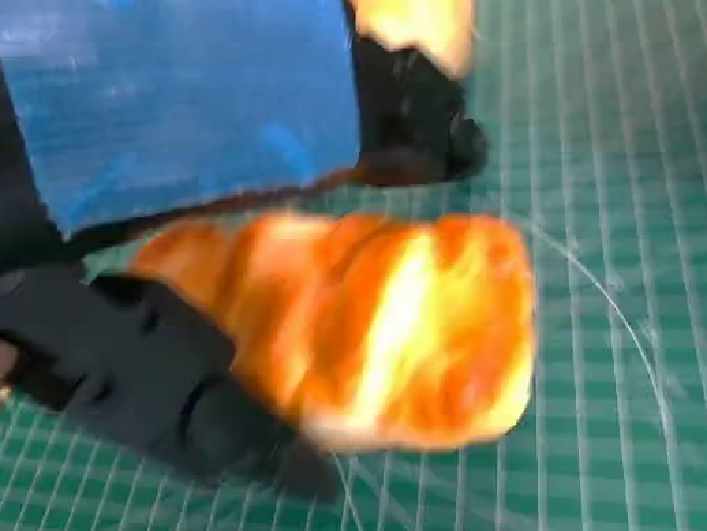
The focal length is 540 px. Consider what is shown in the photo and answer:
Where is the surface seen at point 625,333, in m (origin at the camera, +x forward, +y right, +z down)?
(0.142, 0.073, 0.018)

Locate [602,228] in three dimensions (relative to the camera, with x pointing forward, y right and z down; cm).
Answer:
(16.1, 7.5, -1.1)

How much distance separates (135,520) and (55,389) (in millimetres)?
100

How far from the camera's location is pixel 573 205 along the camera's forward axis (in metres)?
0.169

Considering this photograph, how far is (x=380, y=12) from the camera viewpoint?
175mm

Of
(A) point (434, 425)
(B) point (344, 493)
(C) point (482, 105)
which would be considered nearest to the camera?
(A) point (434, 425)

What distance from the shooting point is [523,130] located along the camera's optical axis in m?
0.192

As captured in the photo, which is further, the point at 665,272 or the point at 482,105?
the point at 482,105

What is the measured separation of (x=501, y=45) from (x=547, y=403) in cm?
15.0

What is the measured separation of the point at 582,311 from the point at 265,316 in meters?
0.090

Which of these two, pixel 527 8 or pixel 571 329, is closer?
pixel 571 329

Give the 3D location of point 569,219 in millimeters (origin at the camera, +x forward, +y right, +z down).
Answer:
(167, 67, -14)

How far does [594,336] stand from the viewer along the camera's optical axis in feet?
0.474

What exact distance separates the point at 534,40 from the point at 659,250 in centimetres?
10.8

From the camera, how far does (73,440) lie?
17.5cm

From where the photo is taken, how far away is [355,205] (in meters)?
0.196

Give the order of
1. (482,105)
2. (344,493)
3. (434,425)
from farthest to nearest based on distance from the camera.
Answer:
(482,105) → (344,493) → (434,425)

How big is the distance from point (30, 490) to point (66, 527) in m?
0.022

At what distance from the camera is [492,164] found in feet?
0.615

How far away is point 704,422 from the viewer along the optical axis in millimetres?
125

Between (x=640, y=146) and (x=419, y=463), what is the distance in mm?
122

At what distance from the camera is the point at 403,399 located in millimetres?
112

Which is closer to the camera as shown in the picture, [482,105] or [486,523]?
[486,523]
